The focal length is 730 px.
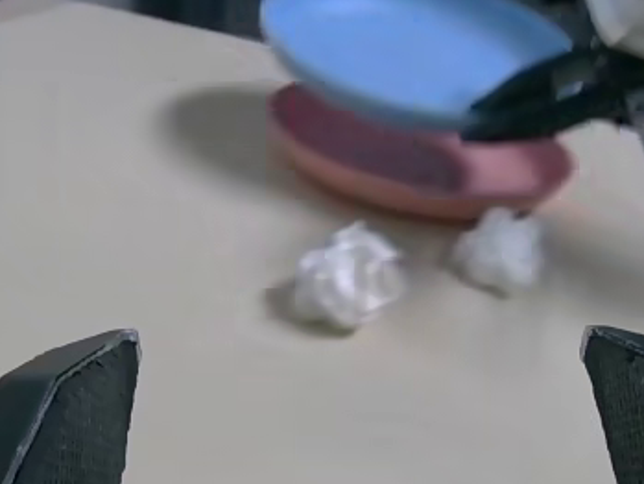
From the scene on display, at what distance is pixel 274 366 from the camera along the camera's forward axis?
0.875ft

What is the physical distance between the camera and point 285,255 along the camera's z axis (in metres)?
0.34

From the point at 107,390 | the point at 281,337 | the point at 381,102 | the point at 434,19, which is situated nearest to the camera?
the point at 107,390

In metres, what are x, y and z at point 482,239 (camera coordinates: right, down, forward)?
(0.076, -0.001, 0.347)

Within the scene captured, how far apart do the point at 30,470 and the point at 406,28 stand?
0.45m

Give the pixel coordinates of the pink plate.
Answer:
(416, 165)

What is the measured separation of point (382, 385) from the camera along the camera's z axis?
26.7 cm

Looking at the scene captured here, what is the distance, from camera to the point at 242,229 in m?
0.35

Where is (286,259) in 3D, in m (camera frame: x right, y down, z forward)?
(-0.016, 0.008, 0.335)

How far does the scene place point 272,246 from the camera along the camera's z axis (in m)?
0.34

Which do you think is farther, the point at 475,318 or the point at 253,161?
the point at 253,161

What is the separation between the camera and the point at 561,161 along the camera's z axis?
0.44 meters

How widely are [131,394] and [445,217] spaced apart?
1.029 feet

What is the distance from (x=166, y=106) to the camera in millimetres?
488

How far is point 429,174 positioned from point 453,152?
4.3 cm

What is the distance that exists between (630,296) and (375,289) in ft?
0.45

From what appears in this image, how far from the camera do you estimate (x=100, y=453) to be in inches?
3.28

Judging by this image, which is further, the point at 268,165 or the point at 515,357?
the point at 268,165
